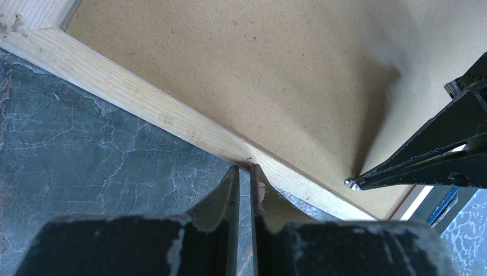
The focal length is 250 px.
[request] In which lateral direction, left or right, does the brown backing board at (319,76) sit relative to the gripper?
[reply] right
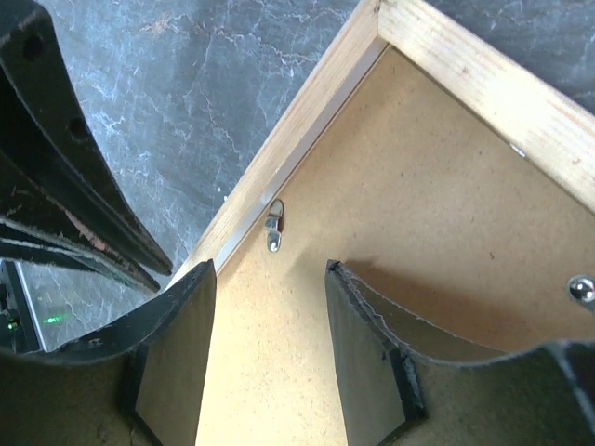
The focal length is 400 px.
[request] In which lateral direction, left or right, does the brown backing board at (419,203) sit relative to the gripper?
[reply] right
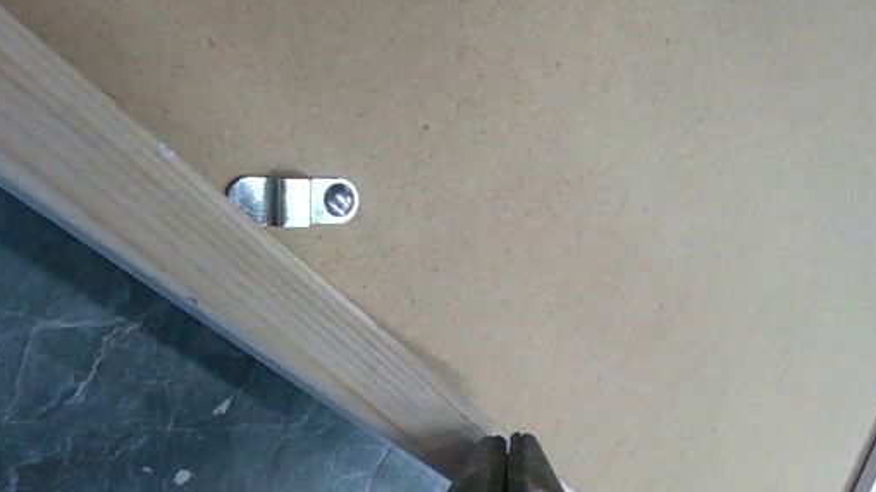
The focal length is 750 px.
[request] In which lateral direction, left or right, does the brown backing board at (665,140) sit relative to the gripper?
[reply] right
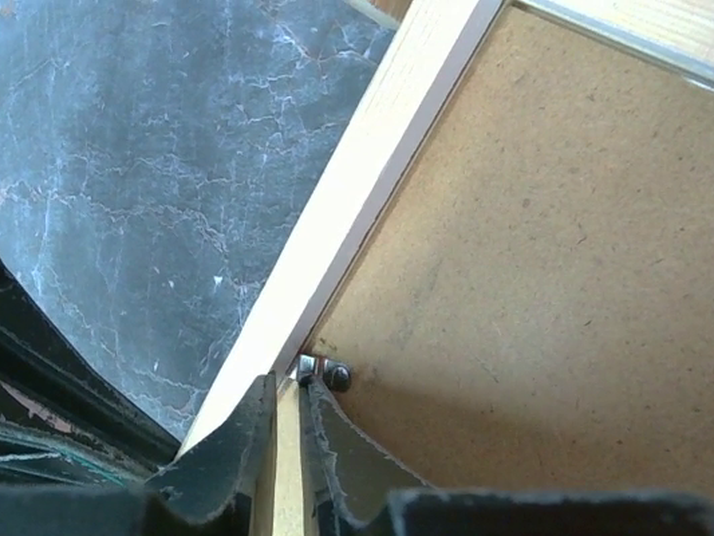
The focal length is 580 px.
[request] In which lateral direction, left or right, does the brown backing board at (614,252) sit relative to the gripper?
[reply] right
